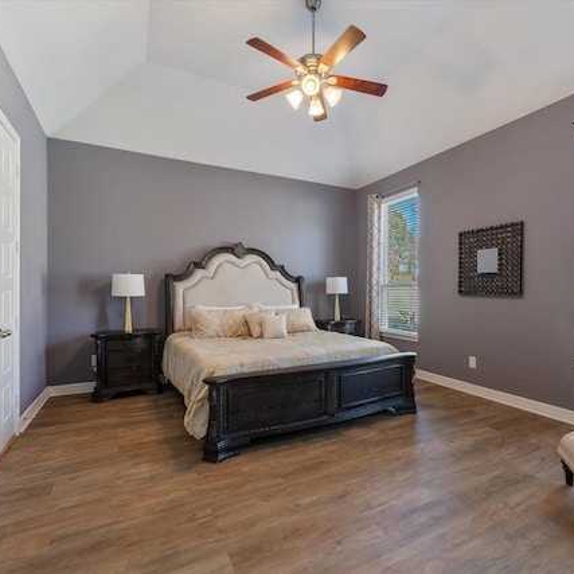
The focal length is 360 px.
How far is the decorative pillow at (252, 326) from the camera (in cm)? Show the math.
Endpoints: (251, 311), (259, 338)
True span ≈ 33.1 cm
Span in the image = √((259 - 251)² + (338 - 311)²) = 28 px
Distance = focal length × true span / span in the image = 360 × 33.1 / 28 = 425.6 cm
